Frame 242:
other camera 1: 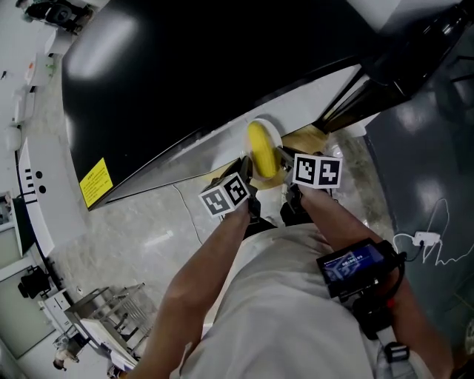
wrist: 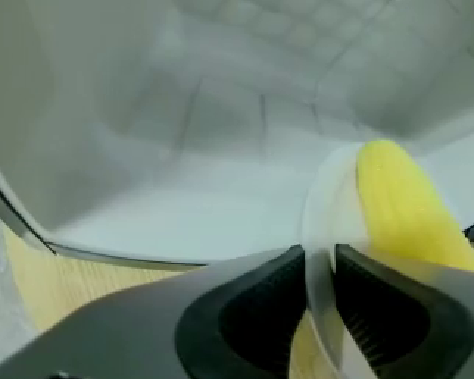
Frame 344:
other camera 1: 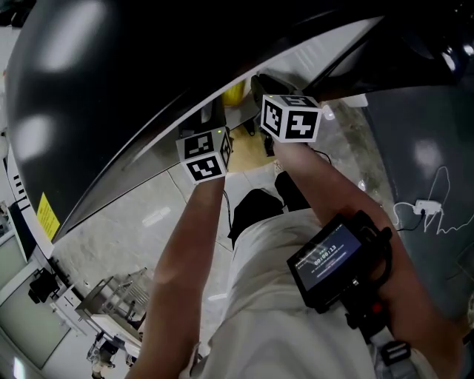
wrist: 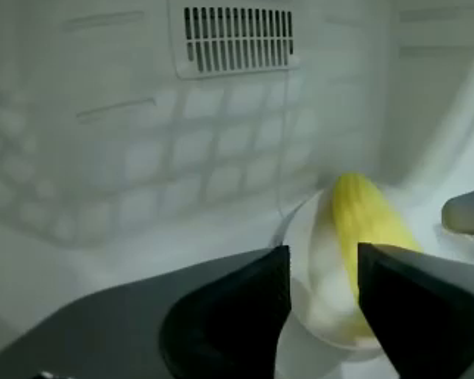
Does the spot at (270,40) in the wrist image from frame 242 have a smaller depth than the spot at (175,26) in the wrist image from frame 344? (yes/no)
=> No.
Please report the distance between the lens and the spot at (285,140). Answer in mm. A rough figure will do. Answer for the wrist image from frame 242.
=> About 187 mm.
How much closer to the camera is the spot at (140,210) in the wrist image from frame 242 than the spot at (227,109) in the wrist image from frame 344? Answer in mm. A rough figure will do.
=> 45 mm.
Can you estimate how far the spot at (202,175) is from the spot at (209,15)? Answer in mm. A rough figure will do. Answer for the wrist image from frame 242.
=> About 164 mm.
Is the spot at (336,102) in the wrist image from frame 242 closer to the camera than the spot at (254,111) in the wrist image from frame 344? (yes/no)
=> No.
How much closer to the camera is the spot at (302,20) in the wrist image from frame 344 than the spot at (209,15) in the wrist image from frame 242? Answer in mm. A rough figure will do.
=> 38 mm.
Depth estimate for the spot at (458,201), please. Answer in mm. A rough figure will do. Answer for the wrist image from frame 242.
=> About 184 mm.
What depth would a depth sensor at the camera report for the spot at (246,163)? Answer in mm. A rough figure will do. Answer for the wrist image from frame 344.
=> About 198 mm.
